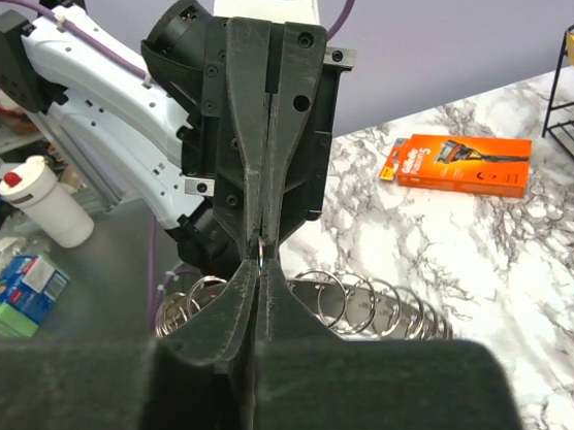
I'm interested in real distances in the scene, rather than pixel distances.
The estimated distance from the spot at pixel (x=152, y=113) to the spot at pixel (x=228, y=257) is 10 inches.
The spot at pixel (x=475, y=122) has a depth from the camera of 28 inches.
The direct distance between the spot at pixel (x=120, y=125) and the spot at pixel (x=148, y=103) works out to 5 inches.
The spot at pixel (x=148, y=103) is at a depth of 14 inches.
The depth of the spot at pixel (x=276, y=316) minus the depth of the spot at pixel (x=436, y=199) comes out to -20 inches.
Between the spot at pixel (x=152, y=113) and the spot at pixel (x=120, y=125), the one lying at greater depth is the spot at pixel (x=120, y=125).
